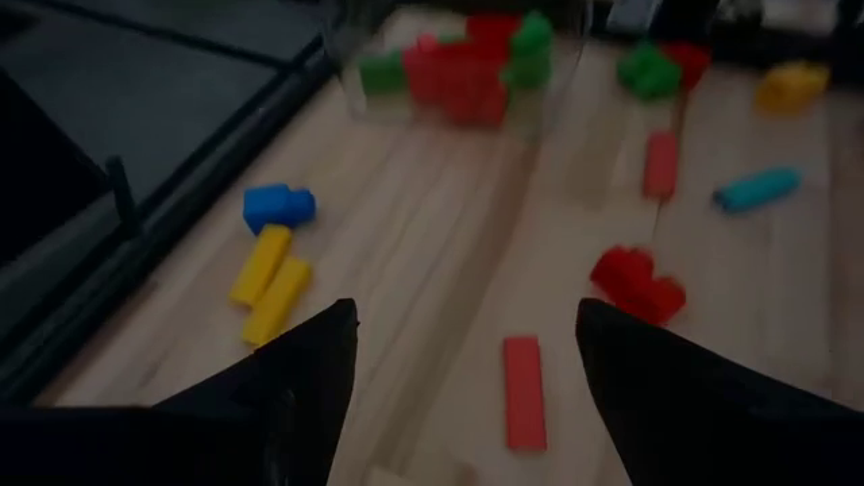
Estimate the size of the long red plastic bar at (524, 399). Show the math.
Real size: about 7.6 cm
Endpoints: (522, 336), (526, 451)
Size in pixels = sqrt((526 - 522)^2 + (451 - 336)^2) = 115 px
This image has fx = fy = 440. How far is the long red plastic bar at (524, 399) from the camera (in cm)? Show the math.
Depth = focal length * real size / size in pixels = 440 * 7.6 / 115 = 29.1 cm
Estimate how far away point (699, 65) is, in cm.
46.1
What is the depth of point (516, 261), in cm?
37.0
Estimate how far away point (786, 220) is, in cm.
38.1
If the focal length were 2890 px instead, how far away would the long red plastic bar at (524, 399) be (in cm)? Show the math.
Depth = focal length * real size / size in pixels = 2890 * 7.6 / 115 = 191.0 cm
